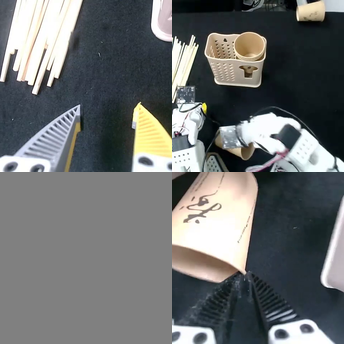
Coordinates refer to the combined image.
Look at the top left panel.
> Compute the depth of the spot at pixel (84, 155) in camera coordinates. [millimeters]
149 mm
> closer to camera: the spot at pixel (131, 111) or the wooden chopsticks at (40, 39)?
the spot at pixel (131, 111)
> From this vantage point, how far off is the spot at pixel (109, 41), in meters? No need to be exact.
0.17 m
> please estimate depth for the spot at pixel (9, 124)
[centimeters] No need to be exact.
17 cm
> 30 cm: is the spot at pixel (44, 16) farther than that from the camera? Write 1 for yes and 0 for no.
0
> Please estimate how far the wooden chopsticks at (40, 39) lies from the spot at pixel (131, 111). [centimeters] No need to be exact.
13 cm
